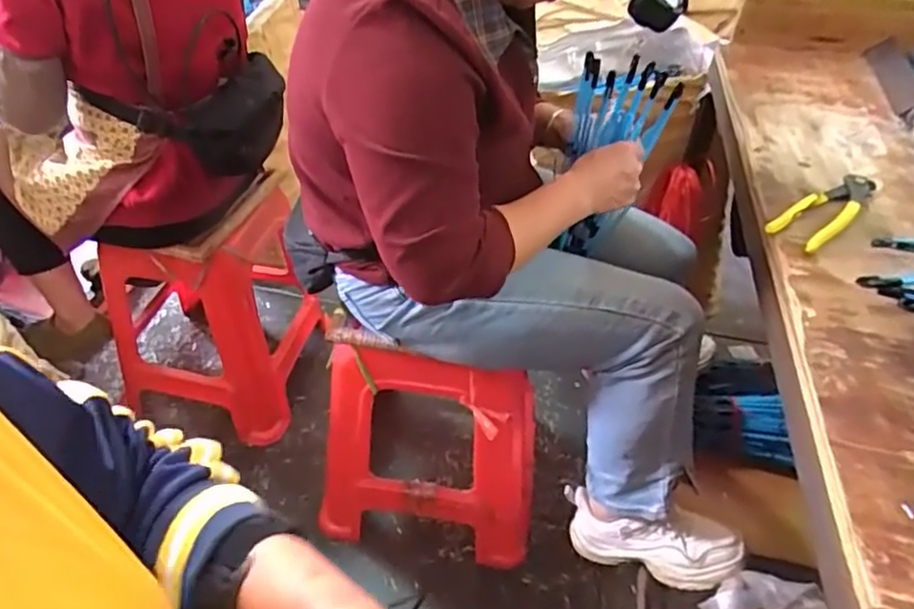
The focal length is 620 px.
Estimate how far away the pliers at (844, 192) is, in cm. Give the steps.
Edges: (772, 235), (855, 174)
Actual size across the view ≈ 10.8 cm
Size in the image = √((855 − 772)² + (235 − 174)²) = 103 px
Depth = focal length × actual size / size in the image = 620 × 10.8 / 103 = 65.0 cm
